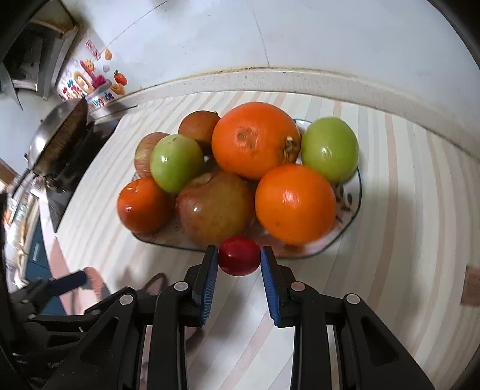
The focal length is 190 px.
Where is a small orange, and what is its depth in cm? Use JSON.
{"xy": [295, 205], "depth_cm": 11.5}
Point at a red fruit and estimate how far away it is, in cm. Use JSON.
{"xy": [239, 255], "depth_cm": 11.4}
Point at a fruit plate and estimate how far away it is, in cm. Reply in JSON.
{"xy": [172, 236], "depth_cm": 18.5}
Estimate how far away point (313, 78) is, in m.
0.22
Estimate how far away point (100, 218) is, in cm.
27.2
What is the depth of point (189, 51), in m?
0.26
